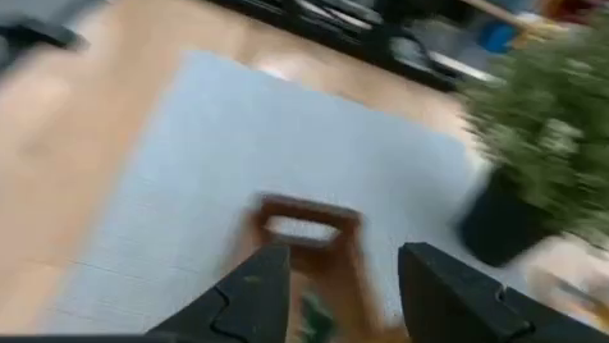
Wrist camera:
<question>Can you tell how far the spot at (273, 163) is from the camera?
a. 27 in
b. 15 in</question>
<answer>b</answer>
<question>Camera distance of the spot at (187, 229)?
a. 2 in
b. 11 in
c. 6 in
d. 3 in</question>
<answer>b</answer>
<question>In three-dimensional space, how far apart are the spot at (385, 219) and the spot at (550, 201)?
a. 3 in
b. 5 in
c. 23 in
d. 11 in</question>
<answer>b</answer>
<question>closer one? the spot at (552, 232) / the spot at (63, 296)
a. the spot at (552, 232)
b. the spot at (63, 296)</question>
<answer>b</answer>
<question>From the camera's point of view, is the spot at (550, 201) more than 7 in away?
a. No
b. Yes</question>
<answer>b</answer>
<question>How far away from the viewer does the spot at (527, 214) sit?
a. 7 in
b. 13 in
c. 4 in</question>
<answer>b</answer>
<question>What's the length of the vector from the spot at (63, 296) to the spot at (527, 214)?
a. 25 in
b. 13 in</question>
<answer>b</answer>
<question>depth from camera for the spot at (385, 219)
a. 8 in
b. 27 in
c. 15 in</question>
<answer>c</answer>
